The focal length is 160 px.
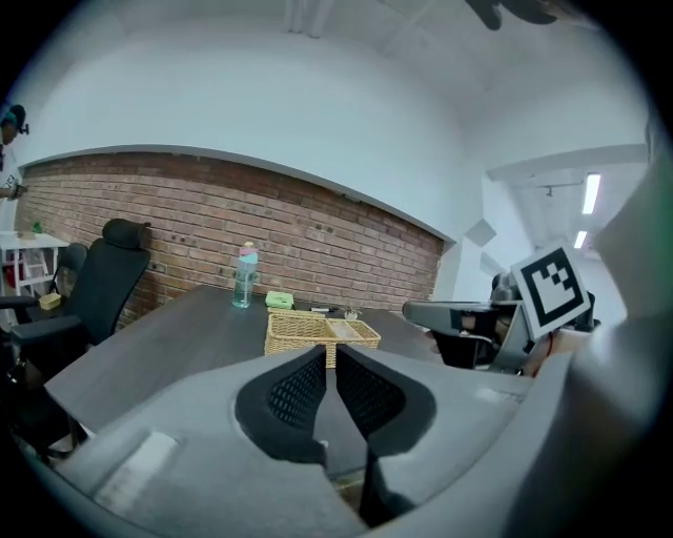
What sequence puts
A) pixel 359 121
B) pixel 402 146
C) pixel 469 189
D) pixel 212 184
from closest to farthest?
pixel 212 184, pixel 359 121, pixel 402 146, pixel 469 189

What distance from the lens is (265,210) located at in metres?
0.797

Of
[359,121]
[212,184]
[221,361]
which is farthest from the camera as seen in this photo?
[359,121]

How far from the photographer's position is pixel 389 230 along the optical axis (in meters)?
1.074

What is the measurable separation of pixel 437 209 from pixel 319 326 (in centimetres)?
119.1

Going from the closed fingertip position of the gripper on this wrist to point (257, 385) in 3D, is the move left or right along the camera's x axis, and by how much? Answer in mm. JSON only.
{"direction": "left", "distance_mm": 41}

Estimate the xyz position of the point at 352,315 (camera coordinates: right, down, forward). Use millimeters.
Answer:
(85, 241, 756)

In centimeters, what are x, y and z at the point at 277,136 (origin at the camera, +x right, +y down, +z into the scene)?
(-29.4, -66.1, 63.9)

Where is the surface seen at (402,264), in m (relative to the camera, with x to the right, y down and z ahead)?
(0.504, -0.020, 1.145)

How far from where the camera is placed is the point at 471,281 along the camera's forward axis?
48.24 inches

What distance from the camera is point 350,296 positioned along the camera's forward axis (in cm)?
102.5

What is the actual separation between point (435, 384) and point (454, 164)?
71.76 inches

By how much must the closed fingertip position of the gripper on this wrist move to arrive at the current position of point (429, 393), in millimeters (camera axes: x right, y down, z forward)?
(28, -4, -64)

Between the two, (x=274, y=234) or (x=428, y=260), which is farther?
(x=428, y=260)

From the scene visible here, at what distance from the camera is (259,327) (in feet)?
1.634

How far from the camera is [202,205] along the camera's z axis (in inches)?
26.56

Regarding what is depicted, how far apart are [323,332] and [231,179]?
898 millimetres

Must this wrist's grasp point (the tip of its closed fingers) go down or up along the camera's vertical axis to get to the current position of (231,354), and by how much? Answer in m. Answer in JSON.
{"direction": "down", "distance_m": 0.165}

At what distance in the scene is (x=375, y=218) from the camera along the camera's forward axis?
102.7 cm

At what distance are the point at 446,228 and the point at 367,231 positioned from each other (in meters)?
0.690

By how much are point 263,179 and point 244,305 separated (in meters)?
0.670

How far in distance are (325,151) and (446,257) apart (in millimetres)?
1279

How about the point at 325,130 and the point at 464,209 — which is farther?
the point at 464,209

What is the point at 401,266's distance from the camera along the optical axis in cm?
114.4

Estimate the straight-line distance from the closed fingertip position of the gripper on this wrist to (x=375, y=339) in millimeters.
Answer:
371

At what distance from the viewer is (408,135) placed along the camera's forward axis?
910 mm

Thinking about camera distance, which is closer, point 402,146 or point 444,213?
point 402,146
